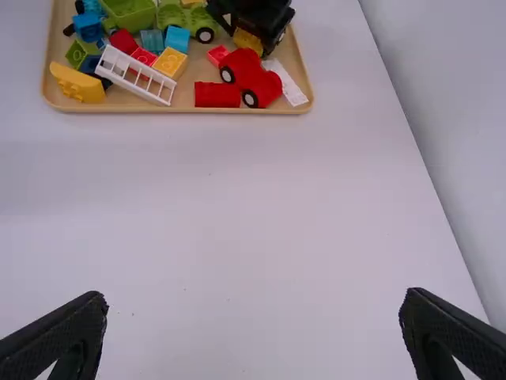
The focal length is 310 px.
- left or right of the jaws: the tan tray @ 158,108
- Left
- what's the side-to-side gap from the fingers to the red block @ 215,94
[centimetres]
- Left by 5.6 centimetres
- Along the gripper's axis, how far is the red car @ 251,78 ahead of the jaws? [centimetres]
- 40.5 centimetres
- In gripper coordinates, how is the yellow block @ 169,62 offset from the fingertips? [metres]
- Left by 0.121 metres, up by 0.049 metres, forward by 0.400 metres
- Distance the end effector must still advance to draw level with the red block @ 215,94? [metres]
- 0.378 metres
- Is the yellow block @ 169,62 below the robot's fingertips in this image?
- No
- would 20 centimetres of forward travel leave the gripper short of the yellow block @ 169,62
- Yes
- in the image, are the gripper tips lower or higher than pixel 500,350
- Higher
